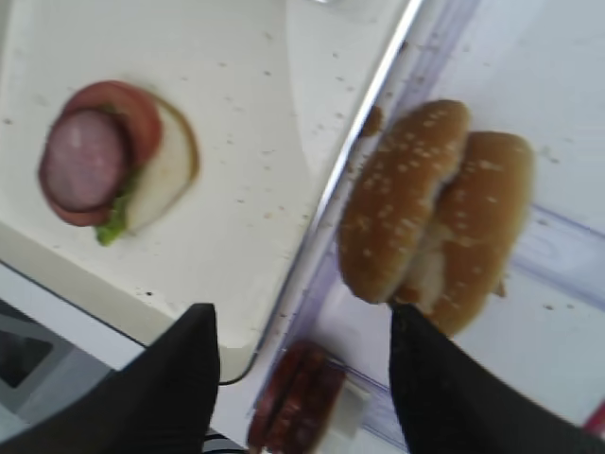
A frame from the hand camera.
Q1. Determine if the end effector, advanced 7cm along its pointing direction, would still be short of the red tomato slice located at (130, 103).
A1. yes

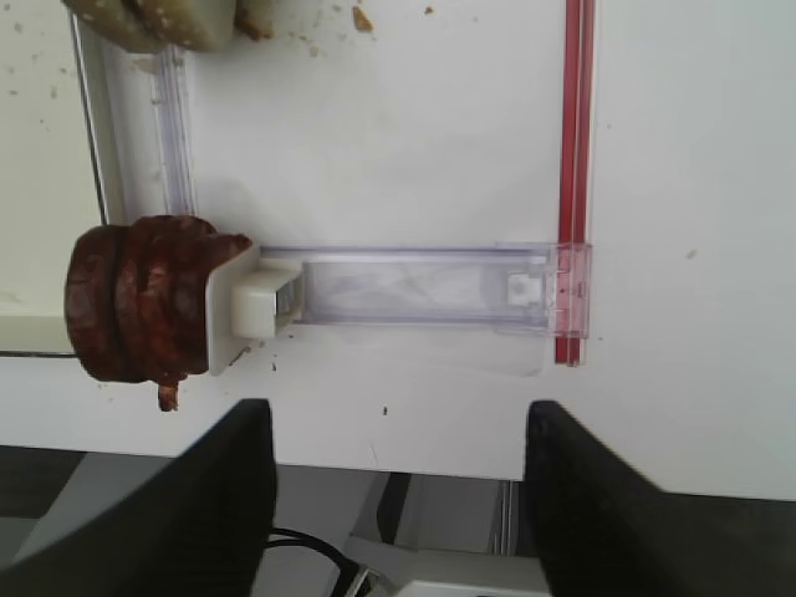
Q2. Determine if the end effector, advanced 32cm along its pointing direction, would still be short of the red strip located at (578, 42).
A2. no

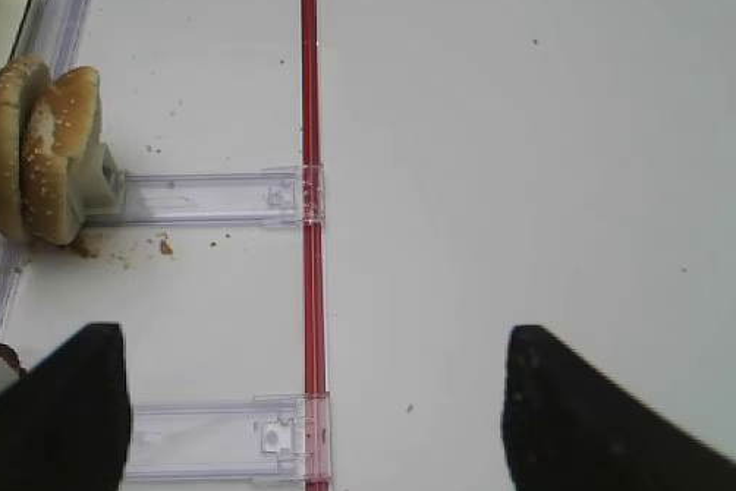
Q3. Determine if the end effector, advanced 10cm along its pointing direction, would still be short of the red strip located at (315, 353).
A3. yes

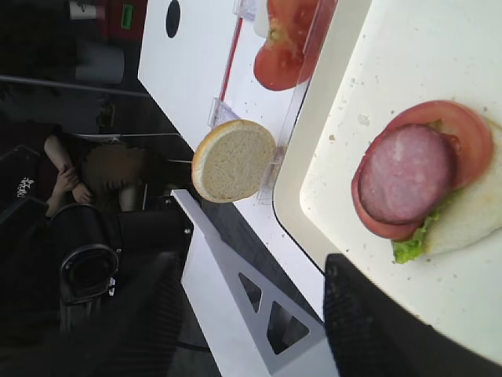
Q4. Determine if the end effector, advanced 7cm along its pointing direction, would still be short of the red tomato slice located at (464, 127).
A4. yes

